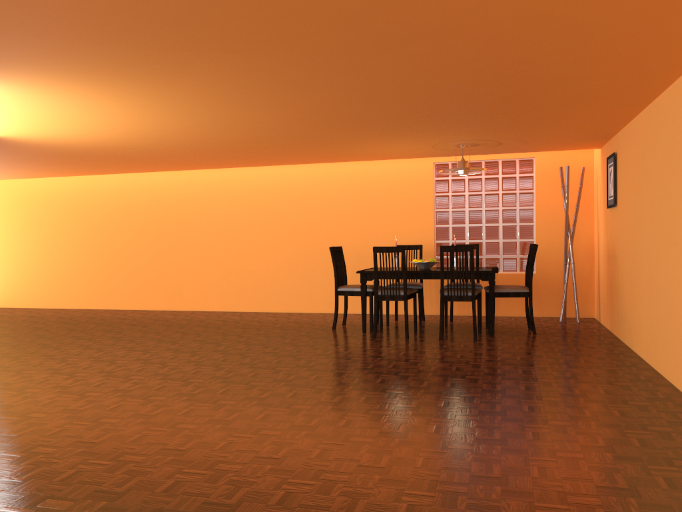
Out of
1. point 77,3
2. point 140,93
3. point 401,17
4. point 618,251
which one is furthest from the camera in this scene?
point 618,251

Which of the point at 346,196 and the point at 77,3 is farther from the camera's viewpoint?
the point at 346,196

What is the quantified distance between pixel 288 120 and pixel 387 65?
142cm

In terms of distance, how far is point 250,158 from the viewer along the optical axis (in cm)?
605

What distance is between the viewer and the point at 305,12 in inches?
87.3

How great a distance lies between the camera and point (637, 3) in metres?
2.18

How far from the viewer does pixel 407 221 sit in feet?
22.0

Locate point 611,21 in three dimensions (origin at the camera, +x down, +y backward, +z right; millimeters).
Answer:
(-937, -2365, 1081)

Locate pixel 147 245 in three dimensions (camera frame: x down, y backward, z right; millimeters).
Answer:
(-141, -7601, -2490)

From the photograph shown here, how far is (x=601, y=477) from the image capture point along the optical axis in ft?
6.90

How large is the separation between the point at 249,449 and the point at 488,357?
90.7 inches

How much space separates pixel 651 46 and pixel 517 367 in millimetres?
2107

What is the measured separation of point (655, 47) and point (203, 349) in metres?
3.68

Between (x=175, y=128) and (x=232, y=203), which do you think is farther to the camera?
(x=232, y=203)

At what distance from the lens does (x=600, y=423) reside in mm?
2706

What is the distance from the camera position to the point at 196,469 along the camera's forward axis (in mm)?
2240

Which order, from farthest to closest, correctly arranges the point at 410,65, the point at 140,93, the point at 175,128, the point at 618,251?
1. the point at 618,251
2. the point at 175,128
3. the point at 140,93
4. the point at 410,65

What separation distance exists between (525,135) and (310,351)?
2.53m

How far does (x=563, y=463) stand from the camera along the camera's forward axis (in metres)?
2.23

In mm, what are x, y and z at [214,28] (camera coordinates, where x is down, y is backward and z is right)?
(-911, -2367, -506)

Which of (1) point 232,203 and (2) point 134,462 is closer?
(2) point 134,462

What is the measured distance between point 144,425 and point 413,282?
3.71 meters

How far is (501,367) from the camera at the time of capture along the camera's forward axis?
3.93 m
